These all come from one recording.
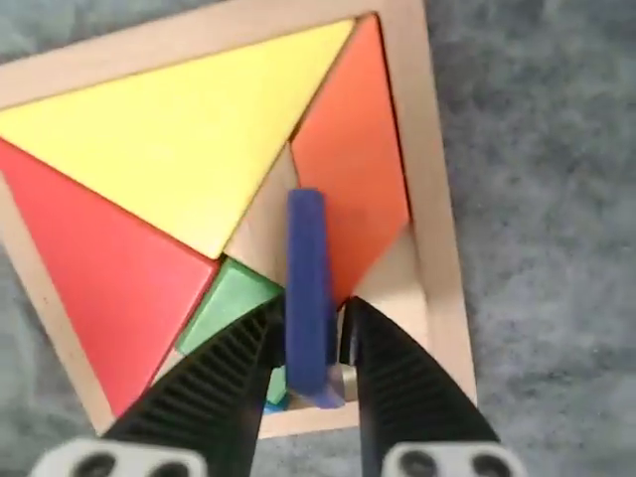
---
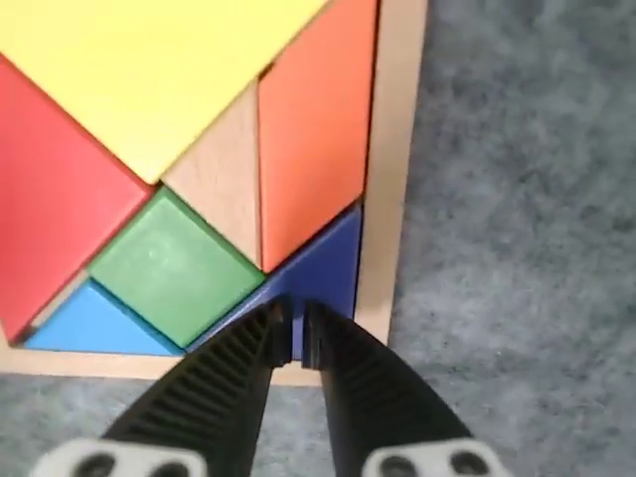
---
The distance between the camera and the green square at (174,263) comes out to 12.0 cm.
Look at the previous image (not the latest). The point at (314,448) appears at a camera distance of 15.6 cm.
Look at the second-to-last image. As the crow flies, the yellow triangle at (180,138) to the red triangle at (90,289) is 5.4 cm.
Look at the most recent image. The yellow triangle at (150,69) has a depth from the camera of 10.3 cm.
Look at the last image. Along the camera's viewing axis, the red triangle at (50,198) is 11.6 cm out.
